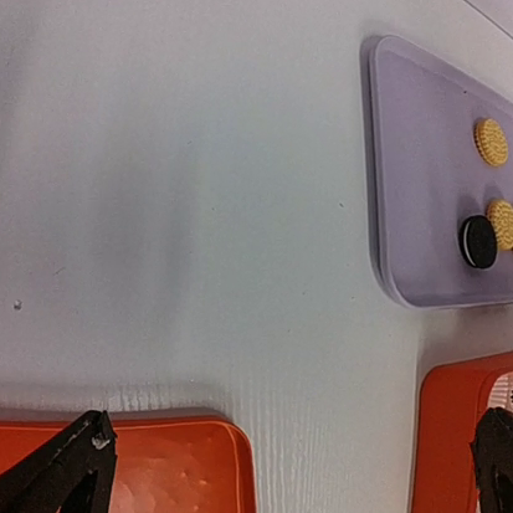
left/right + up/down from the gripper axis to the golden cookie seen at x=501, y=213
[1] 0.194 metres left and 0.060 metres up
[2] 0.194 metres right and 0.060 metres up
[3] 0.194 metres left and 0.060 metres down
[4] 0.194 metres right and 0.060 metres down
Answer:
[4]
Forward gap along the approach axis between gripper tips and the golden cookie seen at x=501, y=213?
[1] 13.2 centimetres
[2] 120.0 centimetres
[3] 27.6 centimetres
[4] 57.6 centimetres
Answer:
[3]
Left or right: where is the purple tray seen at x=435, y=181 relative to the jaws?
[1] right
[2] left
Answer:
[1]
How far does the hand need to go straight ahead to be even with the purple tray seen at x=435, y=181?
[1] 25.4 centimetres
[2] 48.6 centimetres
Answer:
[1]
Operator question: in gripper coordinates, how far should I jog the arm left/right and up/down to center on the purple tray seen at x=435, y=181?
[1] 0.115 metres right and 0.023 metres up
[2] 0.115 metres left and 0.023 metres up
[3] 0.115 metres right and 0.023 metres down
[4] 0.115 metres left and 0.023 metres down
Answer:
[3]
